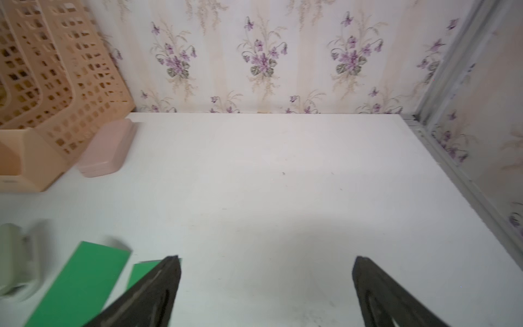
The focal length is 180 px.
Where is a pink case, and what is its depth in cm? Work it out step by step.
Pixel: (102, 158)
Edges: (91, 177), (128, 118)
Apparent span = sqrt((128 - 91)**2 + (177 - 118)**2) = 70 px
Real span ~ 16.0 cm
Depth = focal length * real span / apparent span = 180 * 16.0 / 70 = 41.1 cm
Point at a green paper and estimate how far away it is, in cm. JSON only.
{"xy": [77, 295], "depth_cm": 22.5}
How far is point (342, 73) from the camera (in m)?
0.48
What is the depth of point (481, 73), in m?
0.38
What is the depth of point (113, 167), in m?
0.38
